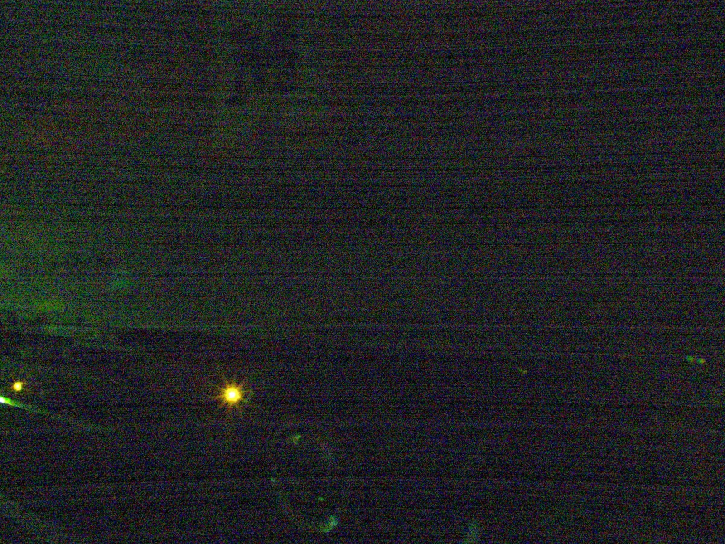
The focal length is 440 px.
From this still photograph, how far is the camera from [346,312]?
208 cm

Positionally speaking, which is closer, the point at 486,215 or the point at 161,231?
the point at 486,215

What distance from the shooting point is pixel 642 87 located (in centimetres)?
151

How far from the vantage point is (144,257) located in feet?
9.58

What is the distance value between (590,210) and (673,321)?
439 millimetres

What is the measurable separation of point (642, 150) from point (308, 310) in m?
1.51

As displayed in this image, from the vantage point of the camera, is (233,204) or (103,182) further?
(103,182)

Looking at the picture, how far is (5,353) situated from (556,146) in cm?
519

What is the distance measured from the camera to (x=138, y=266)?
2.94 metres

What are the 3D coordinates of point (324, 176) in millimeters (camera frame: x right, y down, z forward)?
(-186, -444, 2166)

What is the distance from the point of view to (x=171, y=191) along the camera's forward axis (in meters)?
2.76

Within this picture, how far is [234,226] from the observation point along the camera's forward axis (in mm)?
2436

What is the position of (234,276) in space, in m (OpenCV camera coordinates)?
(-0.70, 0.02, 2.45)

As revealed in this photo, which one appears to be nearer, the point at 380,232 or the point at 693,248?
the point at 693,248

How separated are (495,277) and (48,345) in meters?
4.00

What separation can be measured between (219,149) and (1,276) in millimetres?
3002

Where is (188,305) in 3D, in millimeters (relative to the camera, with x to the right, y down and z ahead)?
(-1048, 196, 2668)

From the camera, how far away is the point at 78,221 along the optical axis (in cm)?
334

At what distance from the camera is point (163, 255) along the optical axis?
280 cm

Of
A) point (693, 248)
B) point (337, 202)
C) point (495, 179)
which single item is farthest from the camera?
point (337, 202)

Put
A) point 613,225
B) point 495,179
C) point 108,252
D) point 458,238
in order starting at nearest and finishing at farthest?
point 613,225
point 495,179
point 458,238
point 108,252

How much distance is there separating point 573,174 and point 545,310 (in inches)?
18.7

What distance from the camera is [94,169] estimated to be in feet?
10.6
